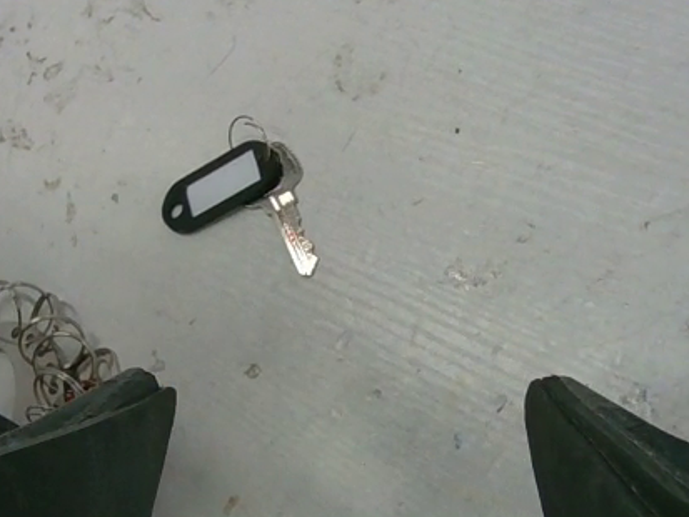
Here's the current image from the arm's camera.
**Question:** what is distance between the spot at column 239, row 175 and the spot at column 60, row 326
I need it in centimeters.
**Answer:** Around 8.8 cm.

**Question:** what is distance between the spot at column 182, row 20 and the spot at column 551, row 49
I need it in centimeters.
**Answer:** Around 15.0 cm.

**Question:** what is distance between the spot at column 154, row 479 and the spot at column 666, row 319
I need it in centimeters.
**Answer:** Around 14.5 cm.

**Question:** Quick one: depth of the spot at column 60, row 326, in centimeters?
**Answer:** Its depth is about 27.2 cm.

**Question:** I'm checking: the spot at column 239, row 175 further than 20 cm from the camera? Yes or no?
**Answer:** yes

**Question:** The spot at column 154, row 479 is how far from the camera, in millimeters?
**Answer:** Depth: 138 mm.

